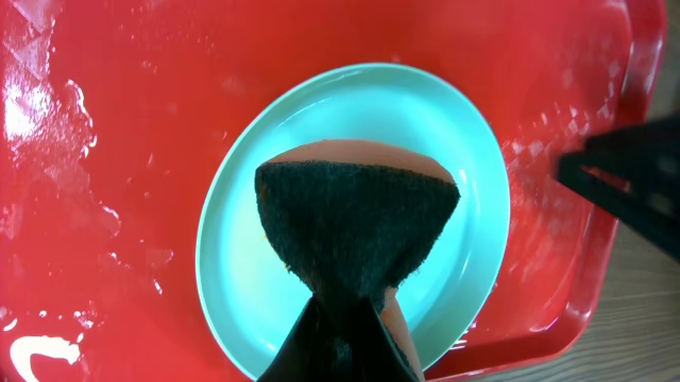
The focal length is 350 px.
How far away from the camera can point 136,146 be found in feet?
0.488

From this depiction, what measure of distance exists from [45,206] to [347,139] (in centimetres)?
13.4

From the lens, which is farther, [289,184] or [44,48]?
[44,48]

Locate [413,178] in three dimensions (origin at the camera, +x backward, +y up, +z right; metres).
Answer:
(-0.082, 0.003, 0.017)

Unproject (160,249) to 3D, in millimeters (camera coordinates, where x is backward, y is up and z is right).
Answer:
(-160, -27, -84)

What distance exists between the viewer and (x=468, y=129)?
7.98 inches

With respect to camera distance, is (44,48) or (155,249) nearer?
(44,48)

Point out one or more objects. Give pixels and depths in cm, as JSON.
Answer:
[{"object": "dark sponge", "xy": [356, 228], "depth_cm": 7.8}]

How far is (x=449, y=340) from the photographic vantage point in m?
0.227

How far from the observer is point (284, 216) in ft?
0.255

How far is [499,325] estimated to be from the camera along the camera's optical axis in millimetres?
269

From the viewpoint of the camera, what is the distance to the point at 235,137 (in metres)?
0.164

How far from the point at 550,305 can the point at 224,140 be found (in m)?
0.292

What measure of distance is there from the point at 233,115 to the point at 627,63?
0.303m

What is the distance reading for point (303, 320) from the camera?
7.7 cm

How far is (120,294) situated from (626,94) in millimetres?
369

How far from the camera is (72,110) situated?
13.8 cm
